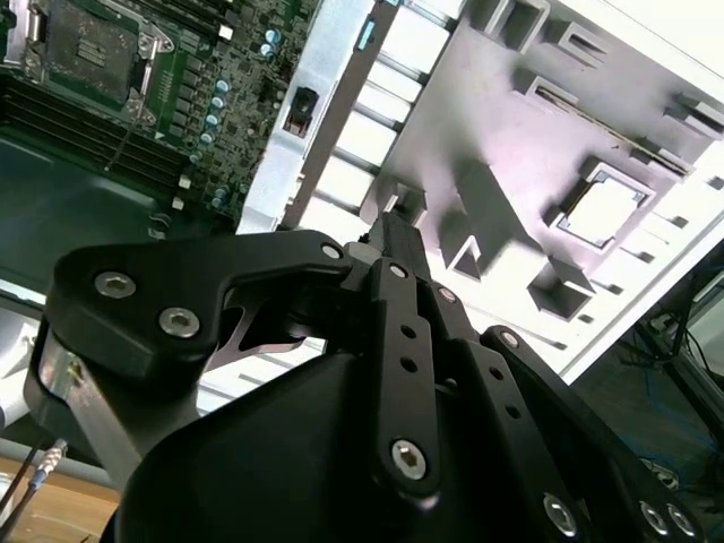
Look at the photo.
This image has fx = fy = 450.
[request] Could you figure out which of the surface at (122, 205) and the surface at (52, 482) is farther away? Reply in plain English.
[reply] For the surface at (122, 205) versus the surface at (52, 482), the deeper object is the surface at (52, 482).
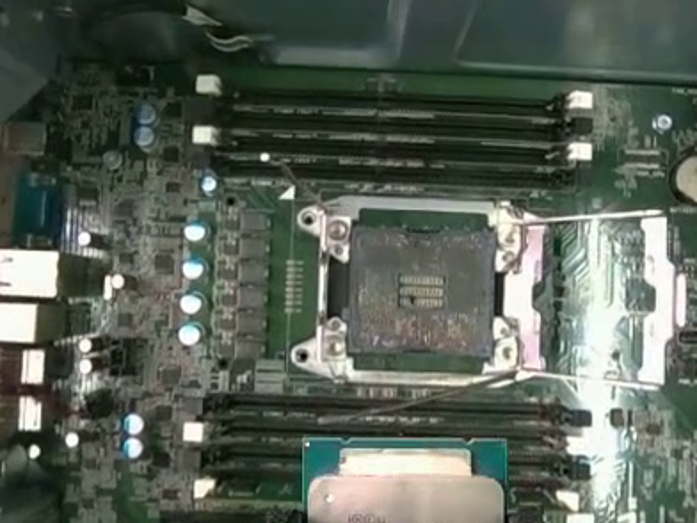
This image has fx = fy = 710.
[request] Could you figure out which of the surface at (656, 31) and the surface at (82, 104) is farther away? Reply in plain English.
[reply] For the surface at (656, 31) versus the surface at (82, 104), the deeper object is the surface at (82, 104).
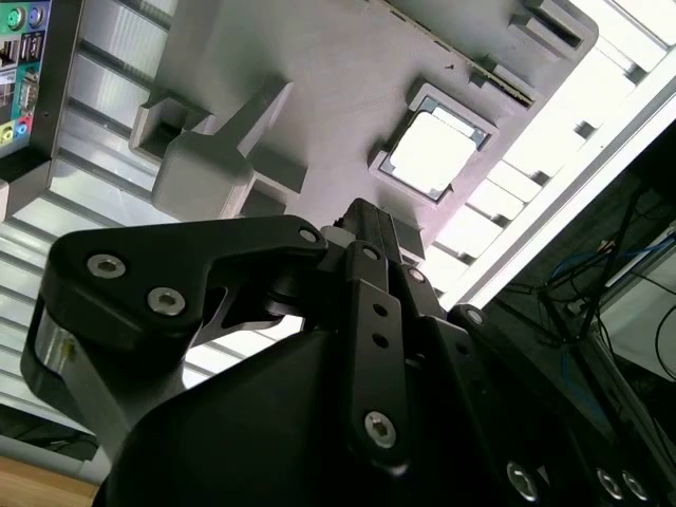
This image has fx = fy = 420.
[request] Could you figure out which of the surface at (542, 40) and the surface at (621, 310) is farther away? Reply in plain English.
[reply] For the surface at (542, 40) versus the surface at (621, 310), the deeper object is the surface at (621, 310).
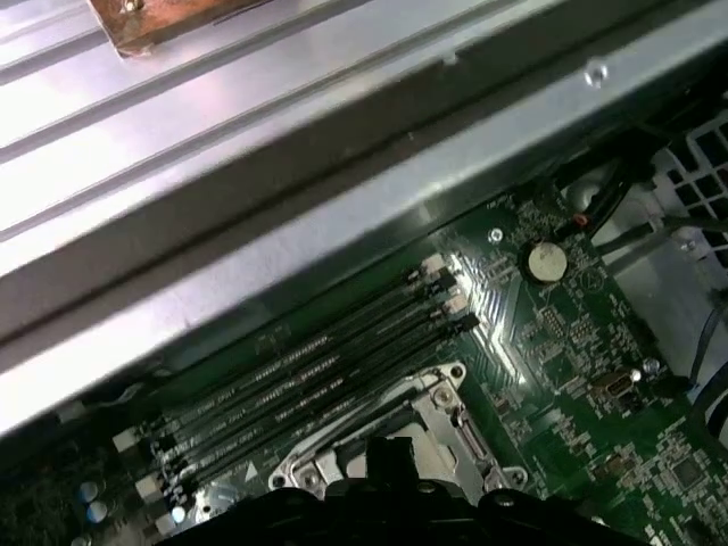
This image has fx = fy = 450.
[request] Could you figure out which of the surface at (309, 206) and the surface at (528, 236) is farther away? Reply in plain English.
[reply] For the surface at (309, 206) versus the surface at (528, 236), the deeper object is the surface at (528, 236).
